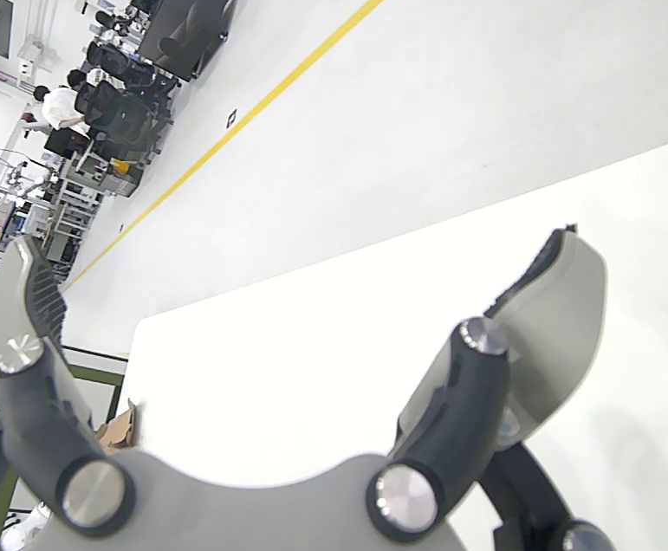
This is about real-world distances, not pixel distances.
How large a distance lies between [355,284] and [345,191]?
45.15 inches

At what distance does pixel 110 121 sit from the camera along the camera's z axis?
286.5 cm

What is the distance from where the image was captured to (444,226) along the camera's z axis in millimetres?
340

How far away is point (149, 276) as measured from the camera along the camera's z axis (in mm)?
2931

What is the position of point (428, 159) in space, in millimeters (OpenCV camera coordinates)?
(285, -352, 1245)

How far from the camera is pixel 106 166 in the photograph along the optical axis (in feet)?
11.184

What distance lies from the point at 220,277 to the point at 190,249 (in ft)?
1.803

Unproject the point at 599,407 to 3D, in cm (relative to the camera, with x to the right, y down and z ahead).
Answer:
(13.9, 6.8, 24.0)

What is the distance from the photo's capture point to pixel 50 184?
13.596 feet

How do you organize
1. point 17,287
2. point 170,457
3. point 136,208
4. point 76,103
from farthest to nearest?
1. point 136,208
2. point 76,103
3. point 170,457
4. point 17,287

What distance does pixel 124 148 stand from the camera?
3.221 meters

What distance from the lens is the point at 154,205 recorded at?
127.54 inches

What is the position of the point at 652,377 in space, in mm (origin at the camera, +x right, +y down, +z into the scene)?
(157, 50, 224)

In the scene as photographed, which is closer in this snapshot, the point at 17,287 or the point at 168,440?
the point at 17,287

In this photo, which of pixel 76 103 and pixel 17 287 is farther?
pixel 76 103

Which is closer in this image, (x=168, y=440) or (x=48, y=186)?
(x=168, y=440)

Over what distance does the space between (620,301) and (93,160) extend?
13.226 ft

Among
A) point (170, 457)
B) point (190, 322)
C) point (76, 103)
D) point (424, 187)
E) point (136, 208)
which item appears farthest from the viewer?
point (136, 208)

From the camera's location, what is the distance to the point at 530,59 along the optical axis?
103.9 cm

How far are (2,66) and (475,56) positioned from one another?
724.0 cm

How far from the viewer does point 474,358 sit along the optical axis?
78 millimetres

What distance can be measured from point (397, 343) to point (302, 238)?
1.310 meters

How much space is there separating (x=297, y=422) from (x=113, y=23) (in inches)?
135.69
